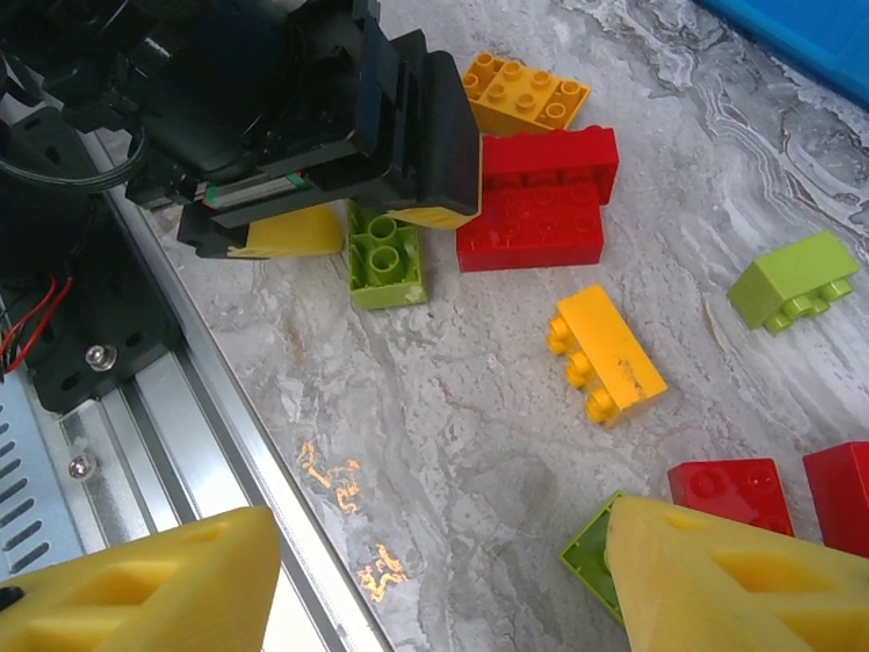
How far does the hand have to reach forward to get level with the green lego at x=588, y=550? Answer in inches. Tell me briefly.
2.4 inches forward.
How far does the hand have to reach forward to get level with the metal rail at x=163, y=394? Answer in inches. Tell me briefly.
5.6 inches or so.
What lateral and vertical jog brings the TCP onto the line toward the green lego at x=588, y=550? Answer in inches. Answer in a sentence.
You'd go 2.0 inches right and 2.9 inches down.
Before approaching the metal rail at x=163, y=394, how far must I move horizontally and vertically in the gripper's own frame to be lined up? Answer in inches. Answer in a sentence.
Move 5.1 inches left and 2.5 inches down.
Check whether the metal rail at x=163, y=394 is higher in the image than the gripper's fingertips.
Yes.
